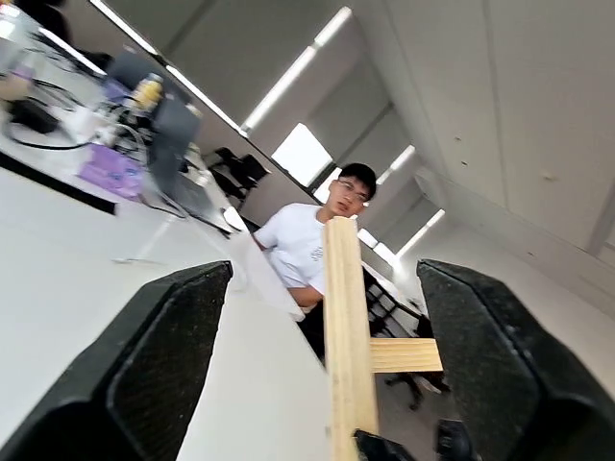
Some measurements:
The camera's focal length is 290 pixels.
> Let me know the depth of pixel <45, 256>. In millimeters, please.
Approximately 379 mm.
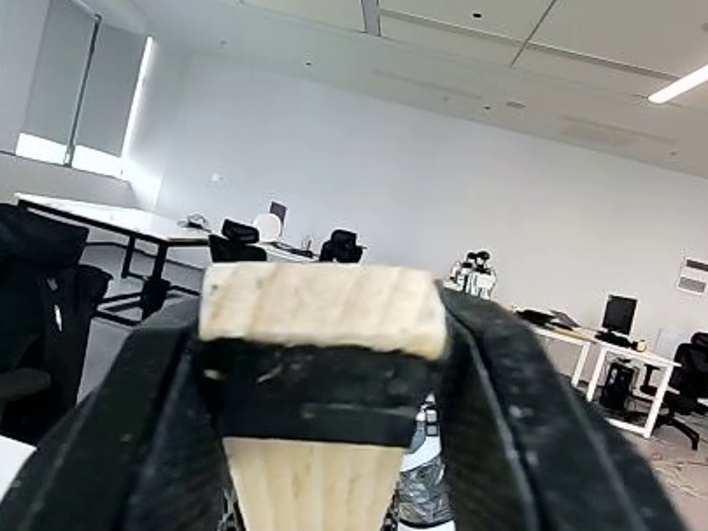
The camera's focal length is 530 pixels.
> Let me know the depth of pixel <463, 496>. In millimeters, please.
Approximately 70 mm.
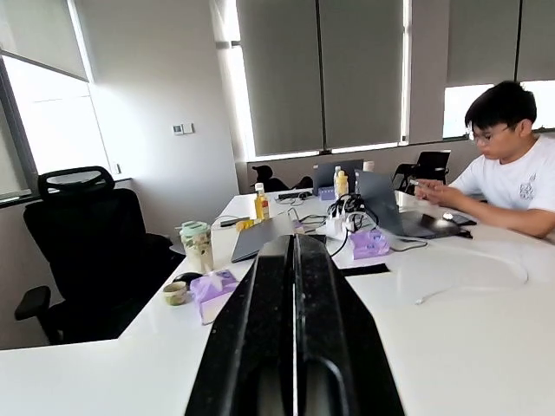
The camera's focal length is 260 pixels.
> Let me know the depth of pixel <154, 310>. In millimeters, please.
Approximately 623 mm.
